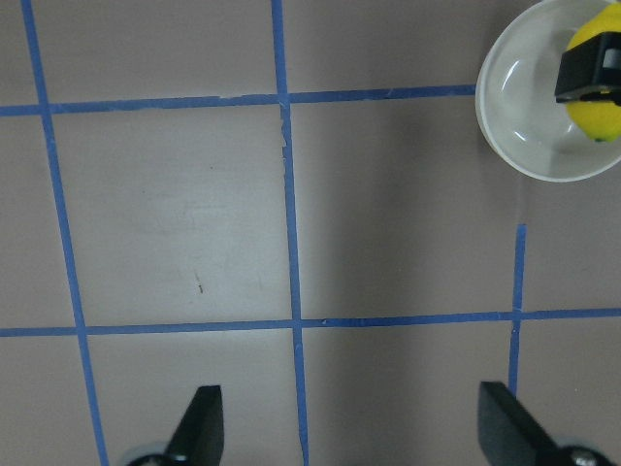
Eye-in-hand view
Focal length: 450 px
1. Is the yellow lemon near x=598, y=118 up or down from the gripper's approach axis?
Up.
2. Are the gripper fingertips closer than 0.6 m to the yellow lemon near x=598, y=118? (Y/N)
Y.
